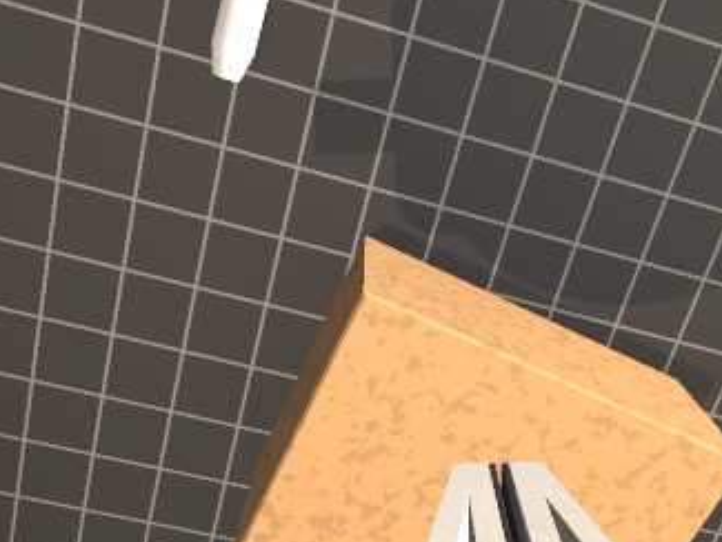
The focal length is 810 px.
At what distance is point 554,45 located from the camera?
210 mm

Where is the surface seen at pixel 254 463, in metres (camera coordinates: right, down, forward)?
(-0.032, 0.059, 0.245)

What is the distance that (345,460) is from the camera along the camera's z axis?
188mm

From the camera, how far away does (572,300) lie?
22.9cm

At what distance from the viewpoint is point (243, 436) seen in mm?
243

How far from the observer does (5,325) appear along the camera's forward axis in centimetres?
23.4

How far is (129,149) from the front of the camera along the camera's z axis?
0.720 ft

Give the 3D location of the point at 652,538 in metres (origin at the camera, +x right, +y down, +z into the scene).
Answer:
(0.073, 0.067, 0.193)

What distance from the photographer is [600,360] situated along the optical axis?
8.42 inches

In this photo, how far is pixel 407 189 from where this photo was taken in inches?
8.71
